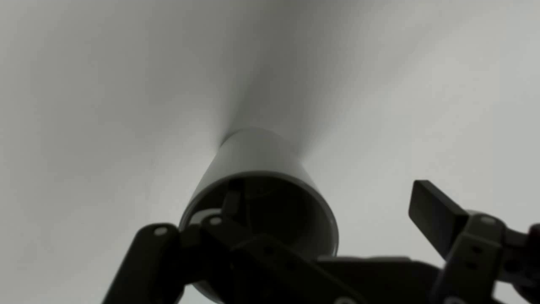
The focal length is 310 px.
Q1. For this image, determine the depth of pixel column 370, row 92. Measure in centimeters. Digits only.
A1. 26.7

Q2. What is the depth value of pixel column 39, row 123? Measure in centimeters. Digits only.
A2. 25.9

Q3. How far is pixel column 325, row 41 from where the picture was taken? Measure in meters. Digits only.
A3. 0.252

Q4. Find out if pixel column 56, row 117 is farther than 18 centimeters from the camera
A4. Yep

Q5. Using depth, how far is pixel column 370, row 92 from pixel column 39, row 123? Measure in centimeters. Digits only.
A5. 28.0

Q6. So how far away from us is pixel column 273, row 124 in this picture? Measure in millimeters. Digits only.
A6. 271

